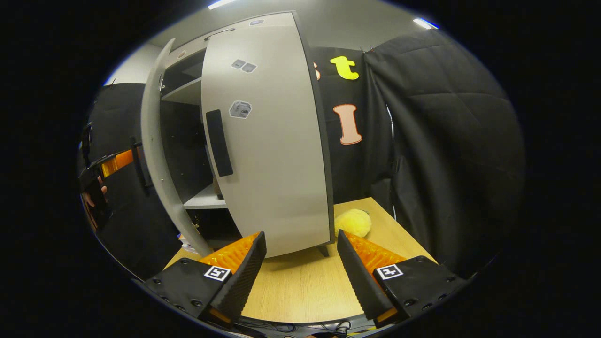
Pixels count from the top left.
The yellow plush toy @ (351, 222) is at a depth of 55.3 cm.
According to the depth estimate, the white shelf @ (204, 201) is 42.6 cm from the camera.
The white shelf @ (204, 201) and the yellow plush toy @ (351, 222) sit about 56.3 cm from each other.
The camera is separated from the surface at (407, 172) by 79.9 cm.
